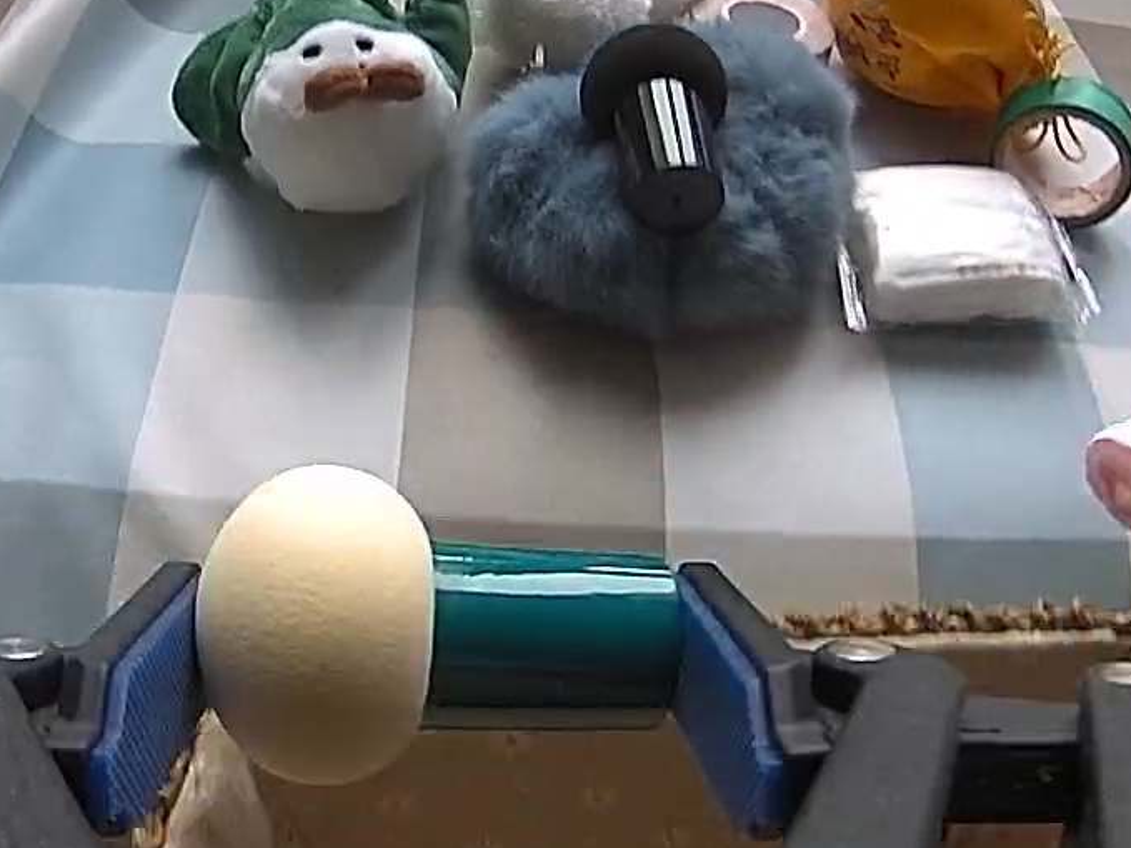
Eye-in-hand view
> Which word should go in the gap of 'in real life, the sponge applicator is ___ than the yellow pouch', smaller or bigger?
smaller
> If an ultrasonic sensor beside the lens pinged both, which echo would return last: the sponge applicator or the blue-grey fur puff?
the blue-grey fur puff
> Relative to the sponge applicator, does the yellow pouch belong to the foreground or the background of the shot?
the background
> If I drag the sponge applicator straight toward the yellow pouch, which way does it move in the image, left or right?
right
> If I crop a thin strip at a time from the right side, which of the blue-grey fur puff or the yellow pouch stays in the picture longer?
the blue-grey fur puff
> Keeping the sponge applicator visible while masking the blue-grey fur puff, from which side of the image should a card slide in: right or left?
right
